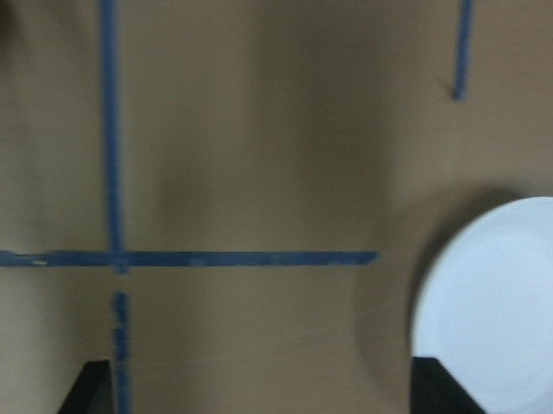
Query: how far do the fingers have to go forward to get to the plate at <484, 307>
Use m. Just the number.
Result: 0.220
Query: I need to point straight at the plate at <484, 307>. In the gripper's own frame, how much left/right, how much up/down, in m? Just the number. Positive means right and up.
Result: [0.194, -0.055]
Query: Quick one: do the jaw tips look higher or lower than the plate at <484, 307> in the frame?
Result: lower
